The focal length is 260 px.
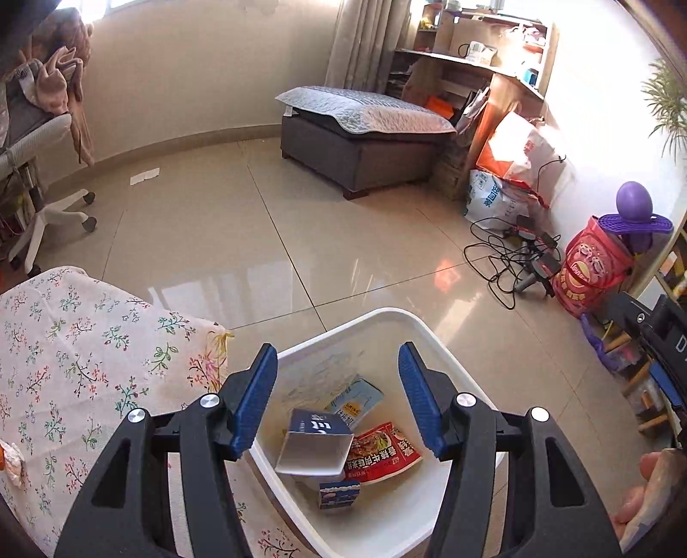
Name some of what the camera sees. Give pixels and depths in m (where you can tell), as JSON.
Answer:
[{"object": "small crumpled scrap", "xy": [9, 459]}, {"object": "dark blue box", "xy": [315, 442]}, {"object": "red snack bag", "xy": [379, 453], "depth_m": 0.338}, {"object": "flowery cloth", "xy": [86, 343]}, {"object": "white bin", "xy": [434, 338], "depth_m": 0.277}, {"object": "small blue carton", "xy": [338, 493], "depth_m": 0.285}]

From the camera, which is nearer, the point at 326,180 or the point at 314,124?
the point at 314,124

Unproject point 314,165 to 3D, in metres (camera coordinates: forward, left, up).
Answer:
(1.061, 0.103, 0.512)

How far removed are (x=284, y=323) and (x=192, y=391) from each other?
36.6 cm

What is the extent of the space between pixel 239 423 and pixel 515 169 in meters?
1.212

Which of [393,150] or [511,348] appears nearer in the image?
[511,348]

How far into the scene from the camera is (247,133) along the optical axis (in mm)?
1391

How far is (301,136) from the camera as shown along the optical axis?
1033 millimetres

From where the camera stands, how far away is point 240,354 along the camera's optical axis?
51.6 cm

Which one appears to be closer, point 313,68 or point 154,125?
point 154,125

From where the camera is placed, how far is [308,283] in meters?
0.676

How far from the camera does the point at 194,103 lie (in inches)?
43.43

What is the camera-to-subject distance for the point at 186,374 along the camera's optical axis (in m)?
0.228

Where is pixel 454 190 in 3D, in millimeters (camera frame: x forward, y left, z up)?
(1138, -564, 453)

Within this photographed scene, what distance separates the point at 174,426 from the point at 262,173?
1.187 metres

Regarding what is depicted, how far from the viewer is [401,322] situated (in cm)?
30.2

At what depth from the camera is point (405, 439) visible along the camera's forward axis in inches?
14.38

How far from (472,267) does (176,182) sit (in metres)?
1.269
